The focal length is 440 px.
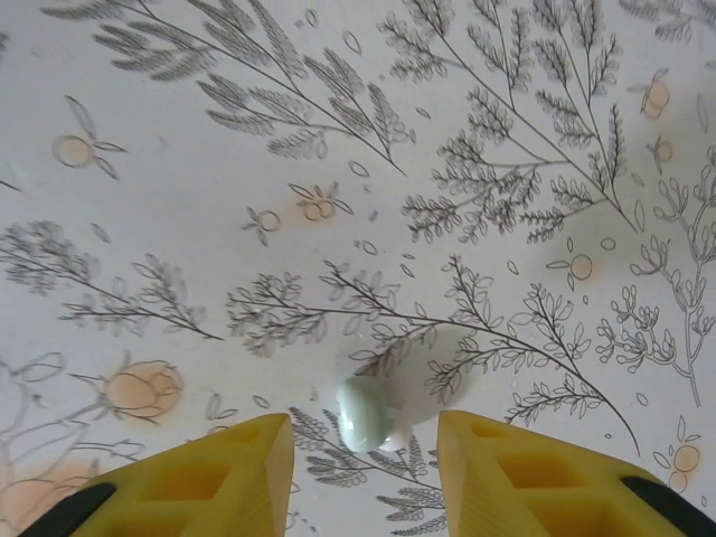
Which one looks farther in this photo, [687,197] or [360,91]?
[687,197]

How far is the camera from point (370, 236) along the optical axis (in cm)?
13.3

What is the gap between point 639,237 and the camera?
15.9 centimetres

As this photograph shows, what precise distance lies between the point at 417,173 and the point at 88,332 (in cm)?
10.3

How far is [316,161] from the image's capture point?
12.7 cm

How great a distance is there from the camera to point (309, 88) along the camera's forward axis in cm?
12.6

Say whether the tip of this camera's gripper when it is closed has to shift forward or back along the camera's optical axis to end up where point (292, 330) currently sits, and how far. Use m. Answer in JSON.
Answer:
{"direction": "forward", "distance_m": 0.035}

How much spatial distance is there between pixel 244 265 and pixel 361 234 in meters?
0.036

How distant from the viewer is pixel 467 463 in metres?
0.071

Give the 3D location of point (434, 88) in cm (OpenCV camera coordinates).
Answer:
(2.3, -5.6, 13.5)

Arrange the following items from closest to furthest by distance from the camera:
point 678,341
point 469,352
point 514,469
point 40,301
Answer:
point 514,469
point 40,301
point 469,352
point 678,341

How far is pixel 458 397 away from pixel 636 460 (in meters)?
0.082

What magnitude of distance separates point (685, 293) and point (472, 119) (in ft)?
0.360

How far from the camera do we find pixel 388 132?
0.132 metres

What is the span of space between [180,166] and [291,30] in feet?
0.163

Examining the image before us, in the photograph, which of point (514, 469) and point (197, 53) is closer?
point (514, 469)

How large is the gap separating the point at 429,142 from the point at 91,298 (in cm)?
10.6

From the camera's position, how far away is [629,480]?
0.062m

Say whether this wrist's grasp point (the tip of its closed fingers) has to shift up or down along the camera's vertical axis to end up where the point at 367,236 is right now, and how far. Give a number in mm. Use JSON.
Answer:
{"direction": "up", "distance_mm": 45}

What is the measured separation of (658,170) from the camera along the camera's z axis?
6.28 inches

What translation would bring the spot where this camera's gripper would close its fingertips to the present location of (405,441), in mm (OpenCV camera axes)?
(13, 20, 47)

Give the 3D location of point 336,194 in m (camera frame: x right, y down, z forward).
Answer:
(-0.007, -0.022, 0.129)

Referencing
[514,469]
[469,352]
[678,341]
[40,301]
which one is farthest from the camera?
[678,341]

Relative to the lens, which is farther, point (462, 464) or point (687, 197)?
point (687, 197)

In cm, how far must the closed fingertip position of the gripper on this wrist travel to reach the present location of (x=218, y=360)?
5.3

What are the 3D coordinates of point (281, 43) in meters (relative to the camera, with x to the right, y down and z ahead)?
(-0.023, -0.064, 0.123)

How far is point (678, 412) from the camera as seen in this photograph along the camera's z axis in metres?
0.169
